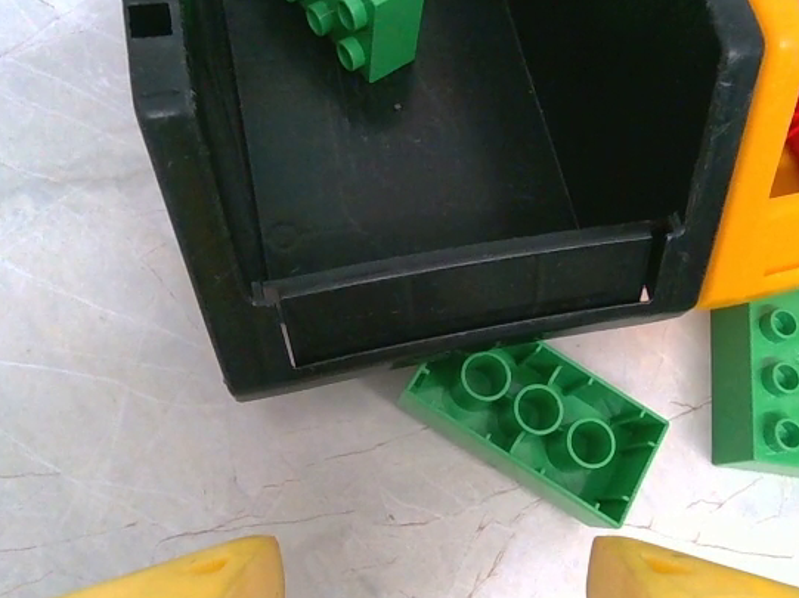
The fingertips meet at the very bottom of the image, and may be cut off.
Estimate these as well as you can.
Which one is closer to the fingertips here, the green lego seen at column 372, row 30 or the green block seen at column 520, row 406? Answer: the green block
